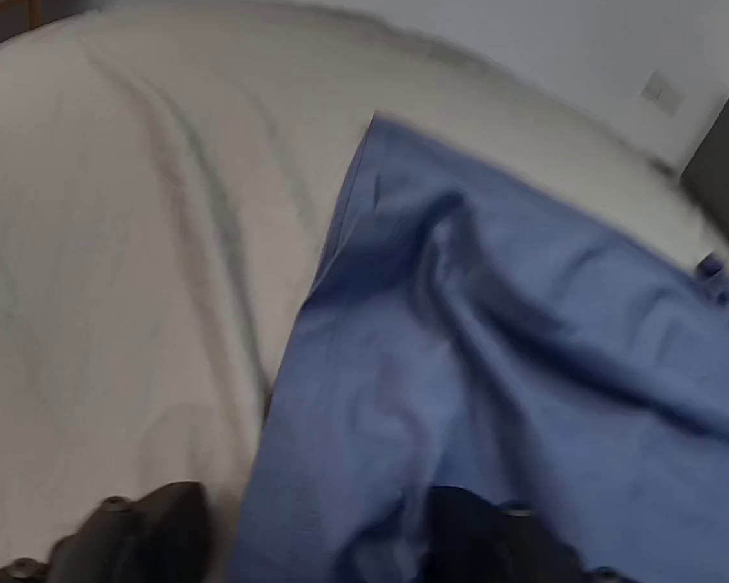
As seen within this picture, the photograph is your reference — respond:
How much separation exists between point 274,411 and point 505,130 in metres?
0.439

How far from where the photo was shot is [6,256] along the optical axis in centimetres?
11.4

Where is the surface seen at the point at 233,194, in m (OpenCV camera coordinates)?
(-0.067, -0.052, 0.179)

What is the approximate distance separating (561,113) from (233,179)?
0.839m

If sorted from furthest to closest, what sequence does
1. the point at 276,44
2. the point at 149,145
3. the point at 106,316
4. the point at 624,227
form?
the point at 276,44 > the point at 624,227 > the point at 149,145 > the point at 106,316

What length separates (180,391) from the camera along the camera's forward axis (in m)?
0.107

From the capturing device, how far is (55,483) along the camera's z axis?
73mm

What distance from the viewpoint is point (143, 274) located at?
13.2cm

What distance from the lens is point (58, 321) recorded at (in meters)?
0.106

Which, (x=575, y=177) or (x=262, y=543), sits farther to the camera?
(x=575, y=177)

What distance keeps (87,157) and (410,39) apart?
2.633ft

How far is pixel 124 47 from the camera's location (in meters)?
0.319

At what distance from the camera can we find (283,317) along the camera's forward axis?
0.138 meters

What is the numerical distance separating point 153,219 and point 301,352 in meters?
0.097

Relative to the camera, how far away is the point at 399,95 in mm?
374

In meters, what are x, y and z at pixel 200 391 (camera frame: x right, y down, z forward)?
(-0.054, 0.033, 0.109)

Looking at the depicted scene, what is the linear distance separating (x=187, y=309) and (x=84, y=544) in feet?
0.299

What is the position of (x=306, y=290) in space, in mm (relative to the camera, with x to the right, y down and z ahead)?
(-24, 0, 151)

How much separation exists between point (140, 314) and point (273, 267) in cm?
5.9

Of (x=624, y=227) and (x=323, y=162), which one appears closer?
(x=323, y=162)

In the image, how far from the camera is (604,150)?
2.053ft

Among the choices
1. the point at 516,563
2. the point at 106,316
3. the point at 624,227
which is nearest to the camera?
the point at 516,563

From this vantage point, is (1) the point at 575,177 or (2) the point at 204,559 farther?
(1) the point at 575,177
